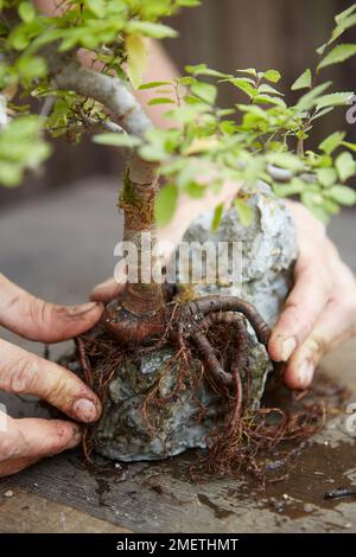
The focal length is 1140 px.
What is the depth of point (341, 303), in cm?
94.2
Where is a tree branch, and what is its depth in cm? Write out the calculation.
Pixel: (101, 93)
Endpoints: (49, 57), (151, 126)
Apparent span = sqrt((151 - 49)**2 + (126 - 57)**2) = 123 px
True span ~ 7.6 cm
Depth = focal length * true span / apparent span = 1140 * 7.6 / 123 = 70.4 cm
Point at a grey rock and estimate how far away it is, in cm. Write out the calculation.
Pixel: (152, 367)
Endpoints: (126, 460), (285, 206)
Apparent span = sqrt((285 - 126)**2 + (460 - 206)**2) = 300 px
True span ~ 21.4 cm
Depth = focal length * true span / apparent span = 1140 * 21.4 / 300 = 81.3 cm
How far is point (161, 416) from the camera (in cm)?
79.8
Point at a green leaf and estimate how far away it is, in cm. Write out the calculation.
Pixel: (137, 57)
Endpoints: (135, 33), (137, 87)
Apparent span = sqrt((137 - 135)**2 + (87 - 33)**2) = 54 px
True span ~ 3.3 cm
Depth = focal length * true span / apparent span = 1140 * 3.3 / 54 = 69.7 cm
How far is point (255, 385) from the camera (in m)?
0.819
